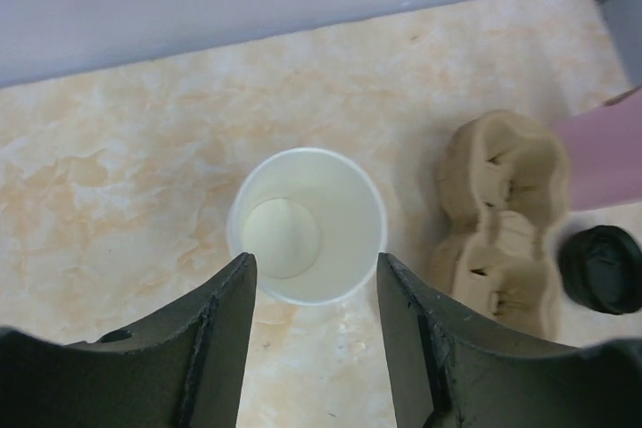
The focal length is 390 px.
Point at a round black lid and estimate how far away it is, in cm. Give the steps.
Position in the image: (602, 259)
Opposite edges: (593, 228), (615, 314)
Apparent size = √((615 - 593)² + (314 - 228)²) = 89 px
True size ≈ 9.1 cm
Distance = focal length · true size / apparent size = 390 · 9.1 / 89 = 39.9 cm
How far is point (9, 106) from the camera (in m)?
0.294
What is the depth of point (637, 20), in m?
0.532
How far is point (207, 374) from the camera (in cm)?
8.4
